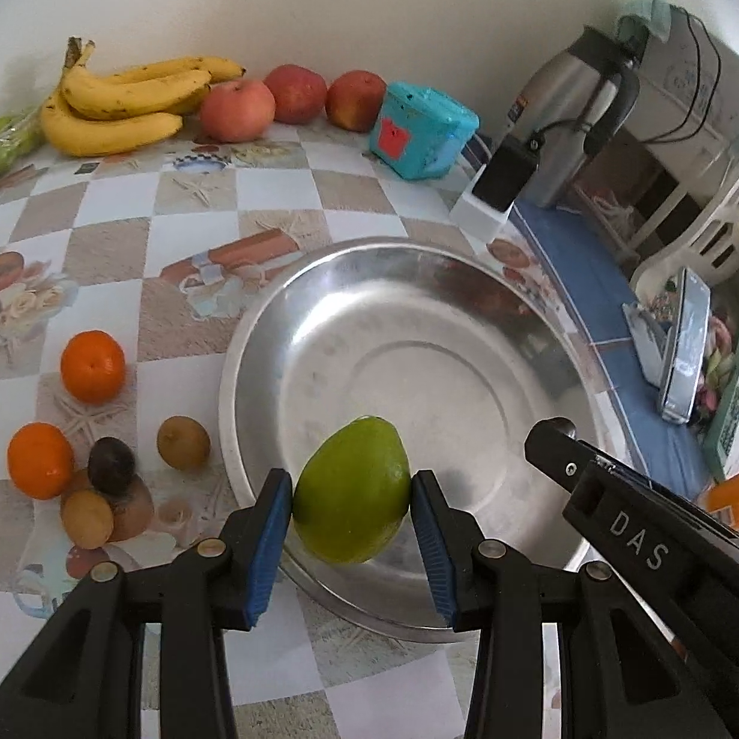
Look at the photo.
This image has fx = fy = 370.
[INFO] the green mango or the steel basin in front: The green mango
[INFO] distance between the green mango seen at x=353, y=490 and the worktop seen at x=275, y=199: 24.2cm
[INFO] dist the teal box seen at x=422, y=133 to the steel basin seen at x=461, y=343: 20.5cm
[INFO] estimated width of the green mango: 3.7cm
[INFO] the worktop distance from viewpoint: 26.3cm
